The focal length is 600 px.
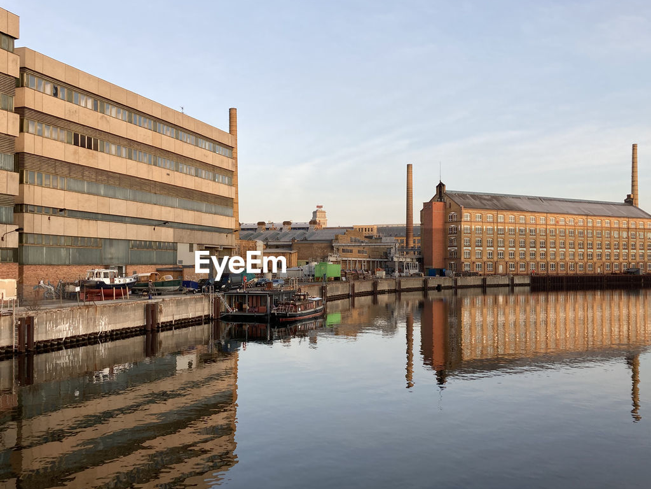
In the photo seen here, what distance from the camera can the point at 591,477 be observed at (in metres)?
25.8

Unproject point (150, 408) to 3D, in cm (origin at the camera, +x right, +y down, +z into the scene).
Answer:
(-1058, 993, 3545)

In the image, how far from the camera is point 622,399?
40445mm

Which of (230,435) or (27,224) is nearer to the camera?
(230,435)

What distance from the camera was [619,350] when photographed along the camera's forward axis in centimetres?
6362

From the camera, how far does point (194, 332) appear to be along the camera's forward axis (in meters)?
73.5

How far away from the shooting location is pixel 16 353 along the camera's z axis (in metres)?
50.0

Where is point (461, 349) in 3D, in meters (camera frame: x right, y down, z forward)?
(14.14, 10.98, 62.68)

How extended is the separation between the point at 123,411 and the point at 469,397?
2238 cm

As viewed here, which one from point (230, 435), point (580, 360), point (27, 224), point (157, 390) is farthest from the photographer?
point (27, 224)

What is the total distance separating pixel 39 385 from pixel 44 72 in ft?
148

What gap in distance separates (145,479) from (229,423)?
28.6 ft

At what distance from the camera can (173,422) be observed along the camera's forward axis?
32582 millimetres

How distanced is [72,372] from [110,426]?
16359 mm

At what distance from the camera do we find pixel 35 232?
69.7 metres

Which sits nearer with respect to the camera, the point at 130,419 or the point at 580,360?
the point at 130,419

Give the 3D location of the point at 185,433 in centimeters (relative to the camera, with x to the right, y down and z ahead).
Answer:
(-731, 987, 3067)

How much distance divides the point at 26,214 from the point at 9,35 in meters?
19.7

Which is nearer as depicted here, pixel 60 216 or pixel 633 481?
pixel 633 481

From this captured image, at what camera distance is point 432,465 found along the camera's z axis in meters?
26.9

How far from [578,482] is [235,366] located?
103 feet

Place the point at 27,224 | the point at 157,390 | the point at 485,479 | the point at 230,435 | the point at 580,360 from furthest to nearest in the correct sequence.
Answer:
the point at 27,224 → the point at 580,360 → the point at 157,390 → the point at 230,435 → the point at 485,479

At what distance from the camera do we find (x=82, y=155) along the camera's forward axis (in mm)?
77329
